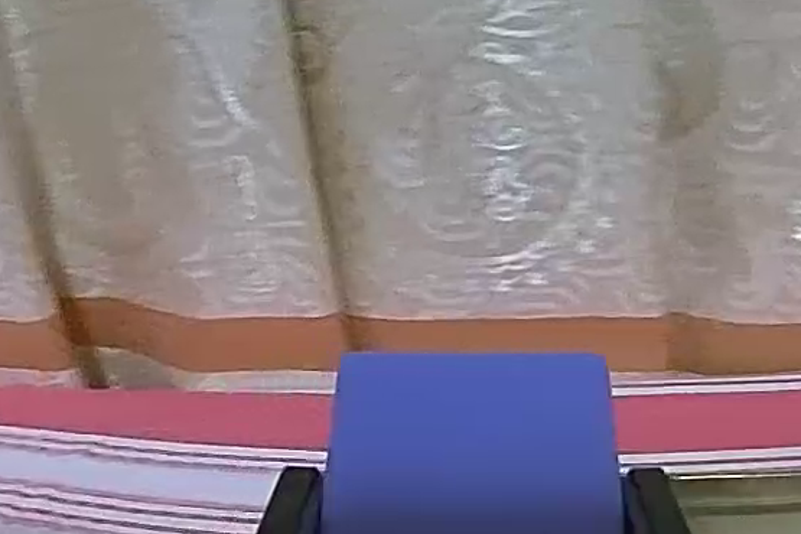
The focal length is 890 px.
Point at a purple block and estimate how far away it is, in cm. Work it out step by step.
Pixel: (475, 495)
Endpoints: (322, 495), (621, 497)
Apparent span = √((621 - 322)² + (497 - 495)²) = 299 px
True span ≈ 3.8 cm
Distance = focal length · true span / apparent span = 890 · 3.8 / 299 = 11.3 cm
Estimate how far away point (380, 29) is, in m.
0.383
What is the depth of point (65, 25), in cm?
39.4
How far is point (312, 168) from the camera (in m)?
0.404
